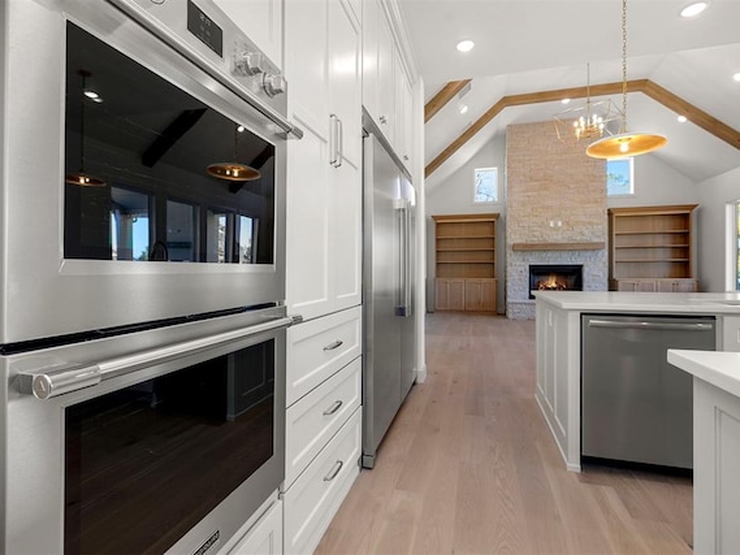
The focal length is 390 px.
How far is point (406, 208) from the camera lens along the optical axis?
274 centimetres

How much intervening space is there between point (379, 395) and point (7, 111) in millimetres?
1916

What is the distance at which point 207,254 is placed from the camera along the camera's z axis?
830 millimetres

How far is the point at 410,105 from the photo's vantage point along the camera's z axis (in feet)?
11.7

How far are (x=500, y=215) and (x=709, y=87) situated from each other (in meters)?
4.21

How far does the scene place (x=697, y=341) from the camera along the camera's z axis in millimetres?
1906

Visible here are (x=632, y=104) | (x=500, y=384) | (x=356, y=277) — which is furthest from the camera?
(x=632, y=104)

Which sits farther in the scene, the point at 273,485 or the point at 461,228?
the point at 461,228

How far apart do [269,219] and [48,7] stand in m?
0.60

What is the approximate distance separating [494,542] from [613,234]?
29.8 feet

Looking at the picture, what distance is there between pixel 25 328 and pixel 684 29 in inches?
167

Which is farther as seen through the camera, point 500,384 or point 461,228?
point 461,228

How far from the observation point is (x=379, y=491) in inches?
72.8

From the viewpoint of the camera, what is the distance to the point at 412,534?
155cm

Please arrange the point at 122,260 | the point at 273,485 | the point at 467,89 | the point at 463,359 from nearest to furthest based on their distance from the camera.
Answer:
the point at 122,260 → the point at 273,485 → the point at 463,359 → the point at 467,89

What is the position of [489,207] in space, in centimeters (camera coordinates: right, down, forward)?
(293, -172, 961)

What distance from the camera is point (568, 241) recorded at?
8212mm

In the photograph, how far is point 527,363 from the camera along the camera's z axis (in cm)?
441

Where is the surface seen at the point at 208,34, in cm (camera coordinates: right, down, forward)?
(-33, -50, 81)

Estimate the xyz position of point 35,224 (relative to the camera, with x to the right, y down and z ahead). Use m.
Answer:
(-0.42, -0.07, 0.50)

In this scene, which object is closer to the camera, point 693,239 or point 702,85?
point 702,85

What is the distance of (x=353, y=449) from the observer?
1.87 metres

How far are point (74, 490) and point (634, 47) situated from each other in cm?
437
